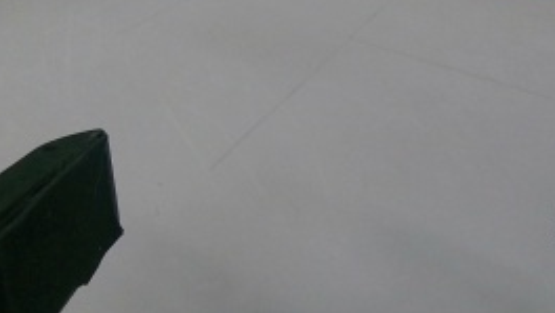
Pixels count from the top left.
Operator: How much further away from here is point x=223, y=68 than point x=343, y=299 in m?
Robot: 0.098
Operator: hey which is further back, point x=209, y=141 or point x=215, y=251
Robot: point x=209, y=141
Operator: What's the distance from my viewpoint to point x=476, y=156 in m?
Robot: 0.199
Operator: At what distance from the camera does point x=474, y=118 appear in m?
Robot: 0.218
Operator: Give an estimate of the distance between point x=215, y=251 and point x=474, y=118. [m]
Robot: 0.140
Operator: Please compute the straight-line distance between point x=7, y=311 and point x=476, y=156. [m]
Robot: 0.185
Operator: Guess how far point x=7, y=311 is from the lens. [m]
Robot: 0.063
